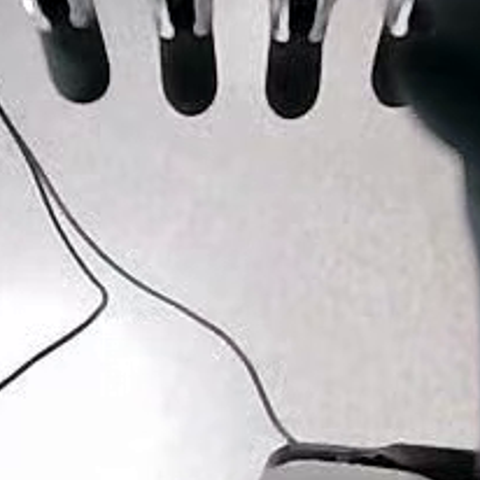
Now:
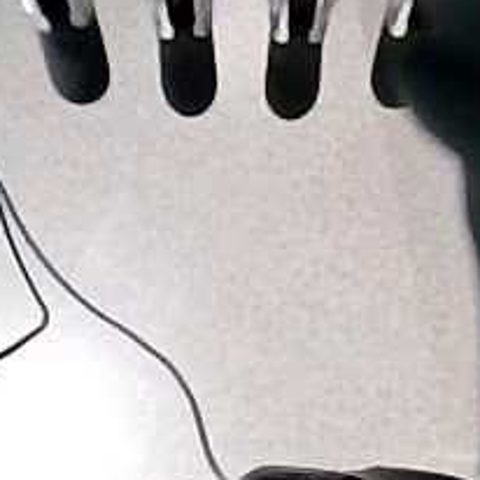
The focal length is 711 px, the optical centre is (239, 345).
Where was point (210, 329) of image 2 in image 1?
[240, 316]
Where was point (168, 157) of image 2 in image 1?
[194, 151]
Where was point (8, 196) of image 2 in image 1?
[52, 187]
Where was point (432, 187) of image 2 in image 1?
[444, 180]
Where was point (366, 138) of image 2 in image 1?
[386, 129]
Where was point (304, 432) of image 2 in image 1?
[329, 412]
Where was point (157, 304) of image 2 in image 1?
[189, 292]
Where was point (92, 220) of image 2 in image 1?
[124, 211]
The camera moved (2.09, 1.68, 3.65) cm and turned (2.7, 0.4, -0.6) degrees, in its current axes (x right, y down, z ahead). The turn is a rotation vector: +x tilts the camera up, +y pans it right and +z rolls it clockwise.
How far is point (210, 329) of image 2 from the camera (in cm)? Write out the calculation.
In image 1: (240, 316)
Lens distortion: small
With the camera's turn undone = (240, 316) rotated by (-2.7, -0.4, 0.6) degrees = (235, 350)
Disparity in x = 235 - 210 = 25 px
Pixels from centre = 235 - 239 = -4 px
Depth = (focal length * move right - pixels from centre * move ahead) / disparity = (711 * 2.09 - (-4) * 3.65) / 25 = (1485.99 - (-14.6)) / 25 = 1500.59 / 25 = 60.0 cm
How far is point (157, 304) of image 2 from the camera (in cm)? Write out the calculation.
In image 1: (189, 292)
Lens distortion: small
With the camera's turn undone = (189, 292) rotated by (-2.7, -0.4, 0.6) degrees = (185, 325)
Disparity in x = 185 - 157 = 28 px
Pixels from centre = 185 - 239 = -54 px
Depth = (focal length * move right - pixels from centre * move ahead) / disparity = (711 * 2.09 - (-54) * 3.65) / 28 = (1485.99 - (-197.1)) / 28 = 1683.09 / 28 = 60.1 cm
